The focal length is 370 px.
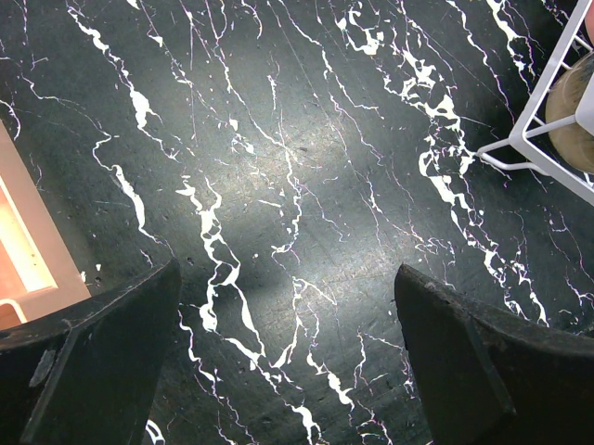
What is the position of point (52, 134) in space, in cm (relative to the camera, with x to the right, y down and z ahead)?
(-16.7, -6.3, 25.3)

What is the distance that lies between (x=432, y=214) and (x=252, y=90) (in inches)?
7.03

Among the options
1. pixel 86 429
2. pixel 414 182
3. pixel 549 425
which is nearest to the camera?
pixel 549 425

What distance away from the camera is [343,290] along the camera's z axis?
0.29 meters

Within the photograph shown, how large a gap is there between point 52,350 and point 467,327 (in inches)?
3.55

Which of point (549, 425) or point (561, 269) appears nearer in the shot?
point (549, 425)

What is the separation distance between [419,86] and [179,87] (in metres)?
0.20

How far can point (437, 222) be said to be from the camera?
0.31m

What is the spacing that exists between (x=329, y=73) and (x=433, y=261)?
0.18 m

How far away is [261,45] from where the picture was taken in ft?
0.93

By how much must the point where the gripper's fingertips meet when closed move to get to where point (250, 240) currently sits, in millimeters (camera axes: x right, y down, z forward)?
(-28, -7, 127)

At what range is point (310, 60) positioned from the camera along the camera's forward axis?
0.29 metres

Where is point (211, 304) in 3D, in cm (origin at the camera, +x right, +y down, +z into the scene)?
(-5.8, 5.9, 26.9)

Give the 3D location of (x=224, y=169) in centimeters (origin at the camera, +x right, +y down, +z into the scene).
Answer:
(-5.0, -4.2, 27.4)

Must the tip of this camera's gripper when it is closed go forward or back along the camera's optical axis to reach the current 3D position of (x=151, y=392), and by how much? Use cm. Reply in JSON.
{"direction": "back", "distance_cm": 3.0}

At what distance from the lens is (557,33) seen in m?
0.34

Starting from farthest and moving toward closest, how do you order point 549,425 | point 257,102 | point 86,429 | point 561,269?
1. point 561,269
2. point 257,102
3. point 86,429
4. point 549,425

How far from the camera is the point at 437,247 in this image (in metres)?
0.30

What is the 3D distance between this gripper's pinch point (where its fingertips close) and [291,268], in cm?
13.3

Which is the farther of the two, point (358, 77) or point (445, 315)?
point (358, 77)

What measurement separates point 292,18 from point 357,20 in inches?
2.17

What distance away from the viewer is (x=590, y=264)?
335mm

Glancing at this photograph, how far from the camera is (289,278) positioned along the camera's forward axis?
281 mm

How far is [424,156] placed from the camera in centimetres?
30.6

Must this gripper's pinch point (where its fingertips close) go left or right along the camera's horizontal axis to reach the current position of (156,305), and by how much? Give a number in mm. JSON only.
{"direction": "left", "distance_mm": 43}

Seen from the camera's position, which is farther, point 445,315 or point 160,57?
point 160,57

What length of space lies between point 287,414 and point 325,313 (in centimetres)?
8.2
